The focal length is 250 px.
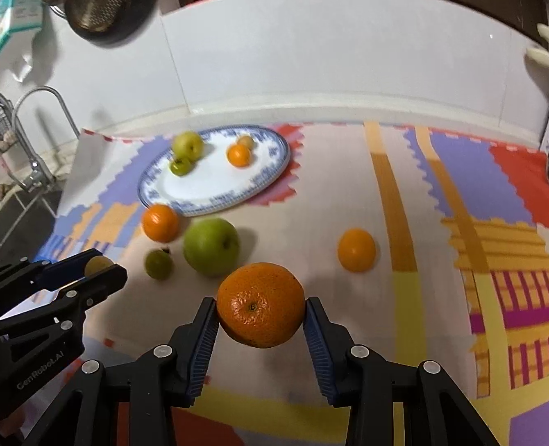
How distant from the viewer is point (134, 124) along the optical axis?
0.447 metres

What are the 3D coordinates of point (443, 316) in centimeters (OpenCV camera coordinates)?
(13.6, 7.2, 15.9)

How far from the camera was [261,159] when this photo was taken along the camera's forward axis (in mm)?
332

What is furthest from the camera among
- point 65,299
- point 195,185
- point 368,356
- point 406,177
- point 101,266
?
point 195,185

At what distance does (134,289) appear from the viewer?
21.3 centimetres

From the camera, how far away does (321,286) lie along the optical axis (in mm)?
197

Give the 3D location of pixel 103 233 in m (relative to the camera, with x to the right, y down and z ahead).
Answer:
(-0.228, 0.011, 0.282)

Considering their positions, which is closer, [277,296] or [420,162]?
[277,296]

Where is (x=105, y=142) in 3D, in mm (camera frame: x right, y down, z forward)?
(-354, -177, 430)

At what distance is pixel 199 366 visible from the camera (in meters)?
0.070

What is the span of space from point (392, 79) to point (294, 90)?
16.1 centimetres

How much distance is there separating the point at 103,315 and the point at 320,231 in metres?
0.230

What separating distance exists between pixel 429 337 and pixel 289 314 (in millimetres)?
132

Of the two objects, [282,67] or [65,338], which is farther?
[282,67]

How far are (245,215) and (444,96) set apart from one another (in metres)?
0.375

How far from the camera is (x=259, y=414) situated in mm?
131

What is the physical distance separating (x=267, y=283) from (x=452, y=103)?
433 millimetres

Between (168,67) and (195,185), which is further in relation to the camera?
(168,67)

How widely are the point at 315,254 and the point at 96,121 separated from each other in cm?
58.0

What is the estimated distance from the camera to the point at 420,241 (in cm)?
21.4

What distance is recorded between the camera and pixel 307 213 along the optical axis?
257 millimetres

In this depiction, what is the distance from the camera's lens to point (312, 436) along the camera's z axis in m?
0.116

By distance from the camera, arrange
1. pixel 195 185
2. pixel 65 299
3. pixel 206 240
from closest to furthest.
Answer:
pixel 65 299 < pixel 206 240 < pixel 195 185
